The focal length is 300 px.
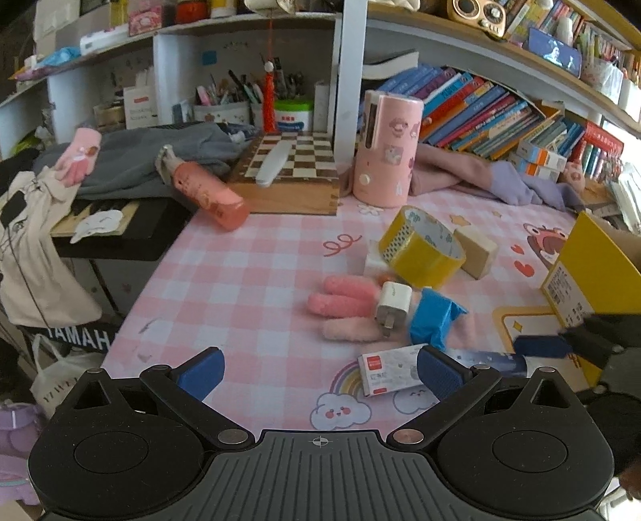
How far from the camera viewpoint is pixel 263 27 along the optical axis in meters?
0.56

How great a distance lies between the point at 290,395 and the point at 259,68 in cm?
79.0

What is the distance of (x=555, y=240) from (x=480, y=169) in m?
0.20

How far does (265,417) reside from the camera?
7.39 inches

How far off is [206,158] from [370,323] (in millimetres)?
338

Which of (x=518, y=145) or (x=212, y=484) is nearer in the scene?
(x=212, y=484)

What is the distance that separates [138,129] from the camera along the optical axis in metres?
0.46

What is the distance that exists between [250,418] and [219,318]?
9.8cm

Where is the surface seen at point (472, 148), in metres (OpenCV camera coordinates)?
(0.358, -0.304, 0.599)

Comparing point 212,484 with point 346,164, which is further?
point 346,164

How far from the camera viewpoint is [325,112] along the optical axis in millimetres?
554

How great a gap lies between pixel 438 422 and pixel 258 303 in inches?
8.76

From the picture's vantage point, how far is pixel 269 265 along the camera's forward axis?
309 mm

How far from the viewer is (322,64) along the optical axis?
64.0cm

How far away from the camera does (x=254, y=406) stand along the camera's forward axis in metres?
0.19

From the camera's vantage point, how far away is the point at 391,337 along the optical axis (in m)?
0.24

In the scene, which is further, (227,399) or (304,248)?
(304,248)

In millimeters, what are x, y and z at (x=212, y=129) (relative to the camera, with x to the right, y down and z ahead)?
(-190, -256, 453)

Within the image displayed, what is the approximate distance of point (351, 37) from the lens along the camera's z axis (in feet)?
1.29

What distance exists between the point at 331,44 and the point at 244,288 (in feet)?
2.30

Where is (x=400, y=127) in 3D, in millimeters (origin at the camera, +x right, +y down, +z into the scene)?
(101, -194, 346)

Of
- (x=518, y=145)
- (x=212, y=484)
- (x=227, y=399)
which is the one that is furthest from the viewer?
(x=518, y=145)

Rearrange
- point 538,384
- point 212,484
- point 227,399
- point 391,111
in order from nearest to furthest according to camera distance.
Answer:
1. point 212,484
2. point 538,384
3. point 227,399
4. point 391,111
